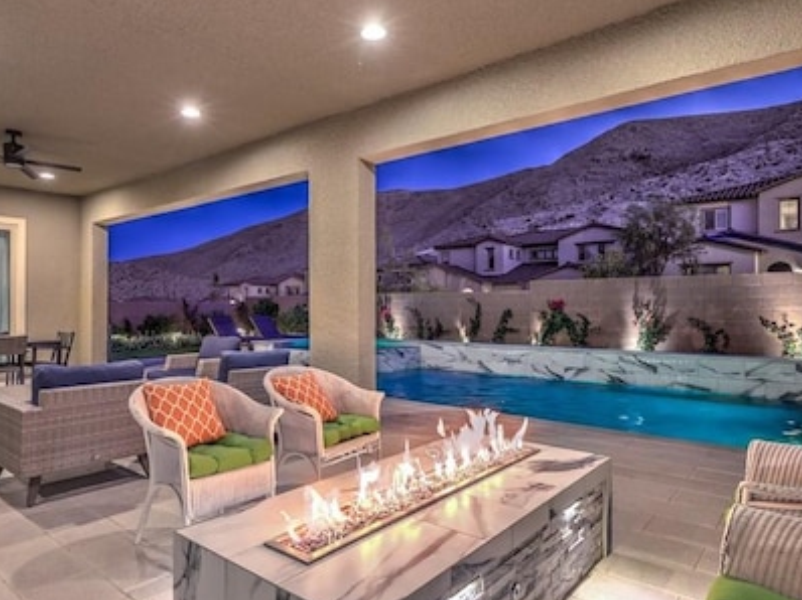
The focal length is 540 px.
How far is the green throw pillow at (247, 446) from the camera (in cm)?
314.6
